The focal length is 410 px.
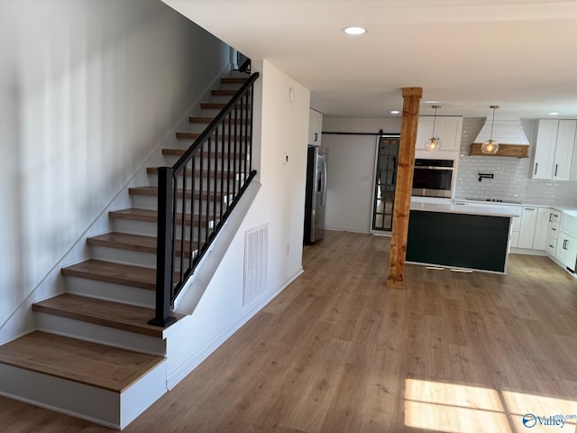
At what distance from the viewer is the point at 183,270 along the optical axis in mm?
2975

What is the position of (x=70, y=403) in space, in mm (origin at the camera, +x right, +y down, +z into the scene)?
(-1222, 1050, 2305)

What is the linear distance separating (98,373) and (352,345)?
189cm

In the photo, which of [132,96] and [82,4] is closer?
[82,4]

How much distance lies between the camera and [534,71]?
360cm

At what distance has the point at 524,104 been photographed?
5418mm

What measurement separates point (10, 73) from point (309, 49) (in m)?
2.03

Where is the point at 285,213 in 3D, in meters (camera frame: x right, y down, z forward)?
(-0.04, -0.04, 4.57)

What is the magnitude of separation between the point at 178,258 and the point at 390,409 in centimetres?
184

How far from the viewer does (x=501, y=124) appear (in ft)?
23.0

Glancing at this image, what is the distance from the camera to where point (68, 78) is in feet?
9.62

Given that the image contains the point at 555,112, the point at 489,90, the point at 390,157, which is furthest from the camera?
the point at 390,157

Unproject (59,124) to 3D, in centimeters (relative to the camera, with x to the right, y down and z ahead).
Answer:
(-160, -65, 288)

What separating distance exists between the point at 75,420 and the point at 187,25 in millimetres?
3859

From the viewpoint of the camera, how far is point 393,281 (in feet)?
16.2

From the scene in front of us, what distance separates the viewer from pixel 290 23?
8.56ft

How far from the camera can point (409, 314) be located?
405 centimetres

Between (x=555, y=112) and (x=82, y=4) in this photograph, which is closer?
(x=82, y=4)

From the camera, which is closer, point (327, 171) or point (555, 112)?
point (555, 112)

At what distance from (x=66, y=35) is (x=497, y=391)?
3.84 m

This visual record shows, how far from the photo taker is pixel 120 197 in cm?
358

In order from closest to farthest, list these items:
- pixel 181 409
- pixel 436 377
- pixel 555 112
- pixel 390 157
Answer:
pixel 181 409 < pixel 436 377 < pixel 555 112 < pixel 390 157

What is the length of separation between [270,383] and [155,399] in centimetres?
72
